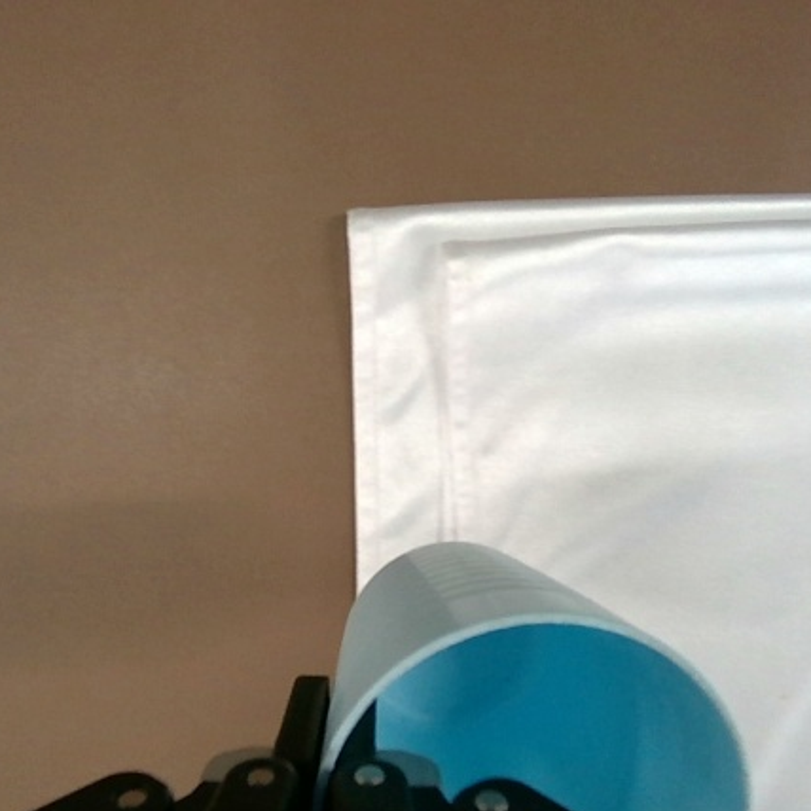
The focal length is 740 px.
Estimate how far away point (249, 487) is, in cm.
35.3
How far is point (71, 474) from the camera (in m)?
0.350
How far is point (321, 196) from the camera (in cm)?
33.9
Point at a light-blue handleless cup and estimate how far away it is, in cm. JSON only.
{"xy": [497, 673], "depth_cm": 20.5}
